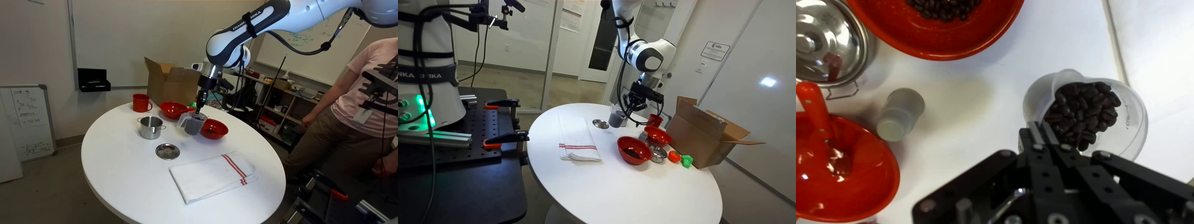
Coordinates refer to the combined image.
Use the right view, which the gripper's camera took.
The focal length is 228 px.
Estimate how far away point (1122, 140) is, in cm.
20.5
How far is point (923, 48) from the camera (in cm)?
21.4
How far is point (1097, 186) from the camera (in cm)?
9.1
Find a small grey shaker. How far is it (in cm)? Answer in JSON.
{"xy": [901, 113], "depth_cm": 23.5}
